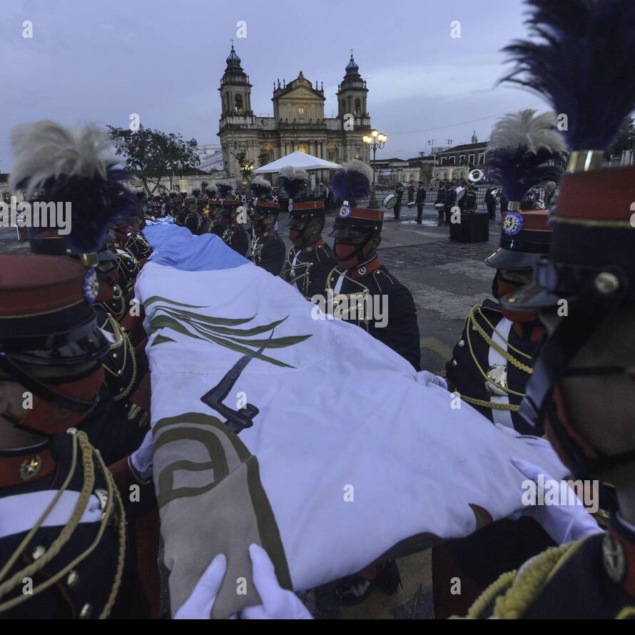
The actual distance between pixel column 433, row 480 and the large white flag at pixel column 300, row 432 is close to 0.45 meters.
The camera's distance to the large white flag comes out to 1.57 meters.
Of pixel column 548, row 53 and pixel column 601, row 229, the shallower in depth is pixel column 601, row 229.
The segment joining pixel column 548, row 53 and pixel column 601, row 229 has a length of 0.39 meters.
The distance between the lens and pixel column 45, row 319 is 1.24 meters.
In this image, the depth of pixel column 433, row 480 is roughly 1.33 meters.
